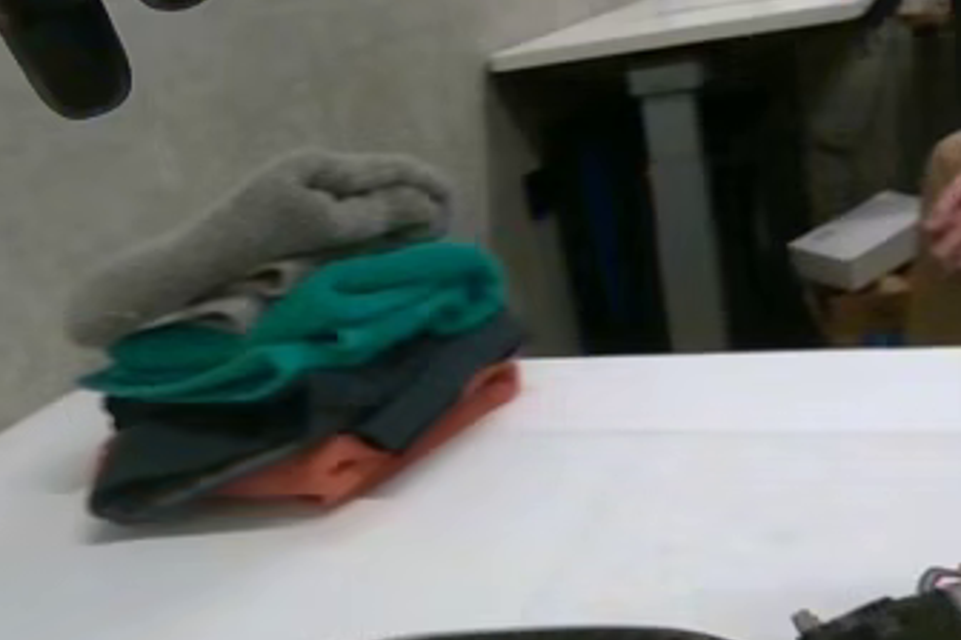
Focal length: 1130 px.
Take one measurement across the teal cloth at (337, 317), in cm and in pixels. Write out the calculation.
Actual size: about 24.6 cm
Endpoints: (108, 394), (496, 265)
Size in the image = sqrt((496 - 108)^2 + (394 - 265)^2) = 409 px
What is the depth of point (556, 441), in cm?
68.1
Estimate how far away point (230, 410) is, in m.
0.638
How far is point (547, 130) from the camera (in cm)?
202.3
